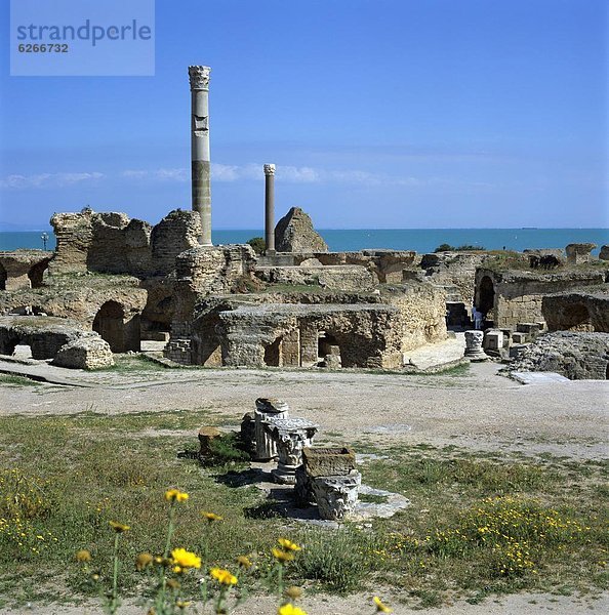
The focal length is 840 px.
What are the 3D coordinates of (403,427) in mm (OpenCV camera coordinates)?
(1604, 1953, 13633)

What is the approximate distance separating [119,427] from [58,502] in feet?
13.9

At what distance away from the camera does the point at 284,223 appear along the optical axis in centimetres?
5119

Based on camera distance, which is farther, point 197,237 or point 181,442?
point 197,237

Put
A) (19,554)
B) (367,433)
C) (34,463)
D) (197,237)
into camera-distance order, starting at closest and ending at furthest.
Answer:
(19,554)
(34,463)
(367,433)
(197,237)

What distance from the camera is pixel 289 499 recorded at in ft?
32.3

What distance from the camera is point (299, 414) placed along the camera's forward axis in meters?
14.4

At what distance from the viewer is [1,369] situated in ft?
63.0

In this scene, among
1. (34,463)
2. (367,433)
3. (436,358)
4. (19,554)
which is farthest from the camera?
(436,358)

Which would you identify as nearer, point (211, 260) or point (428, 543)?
point (428, 543)

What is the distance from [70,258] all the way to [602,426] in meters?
25.9

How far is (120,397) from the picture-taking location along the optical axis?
16.5m

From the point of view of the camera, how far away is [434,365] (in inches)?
884

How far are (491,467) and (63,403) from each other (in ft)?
28.4

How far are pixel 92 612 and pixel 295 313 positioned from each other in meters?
15.4

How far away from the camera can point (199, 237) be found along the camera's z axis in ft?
112

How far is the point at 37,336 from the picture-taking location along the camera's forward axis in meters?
21.6

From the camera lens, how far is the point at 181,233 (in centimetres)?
3350

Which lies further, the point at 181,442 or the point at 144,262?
the point at 144,262

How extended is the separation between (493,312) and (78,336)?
63.0 ft

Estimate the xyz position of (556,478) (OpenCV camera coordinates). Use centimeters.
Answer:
(318, 215, 1062)

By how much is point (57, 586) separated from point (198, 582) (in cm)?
121

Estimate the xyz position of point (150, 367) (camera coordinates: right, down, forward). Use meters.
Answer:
(-3.75, 1.46, 20.42)
